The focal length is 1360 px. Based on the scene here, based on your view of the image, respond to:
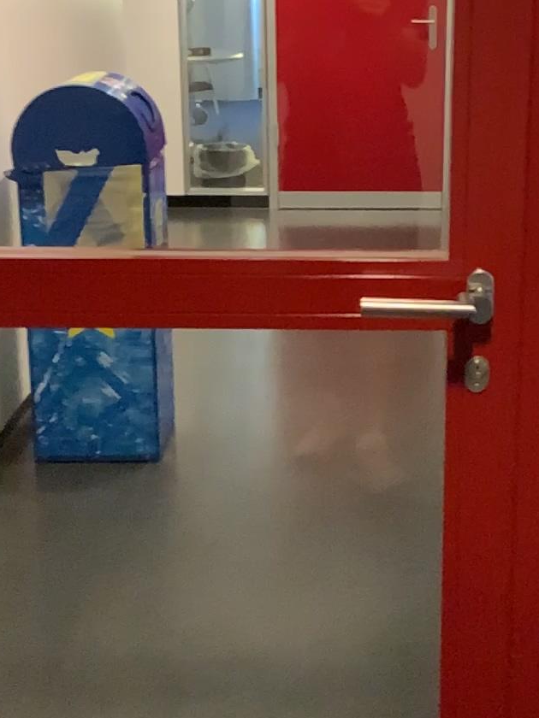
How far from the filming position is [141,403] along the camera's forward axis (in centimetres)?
403

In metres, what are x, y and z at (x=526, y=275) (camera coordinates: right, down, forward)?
(0.32, -0.10, 1.66)

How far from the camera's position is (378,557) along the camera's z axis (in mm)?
3420

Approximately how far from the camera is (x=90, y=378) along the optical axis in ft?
13.2

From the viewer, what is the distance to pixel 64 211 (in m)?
3.85

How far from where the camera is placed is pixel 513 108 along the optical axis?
159 cm

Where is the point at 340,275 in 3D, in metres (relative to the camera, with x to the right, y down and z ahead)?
(0.09, -0.10, 1.69)

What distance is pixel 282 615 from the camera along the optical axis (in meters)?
3.13

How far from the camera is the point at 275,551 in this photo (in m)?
3.45

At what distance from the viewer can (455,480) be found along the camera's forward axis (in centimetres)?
176

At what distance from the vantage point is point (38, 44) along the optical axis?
4516 millimetres
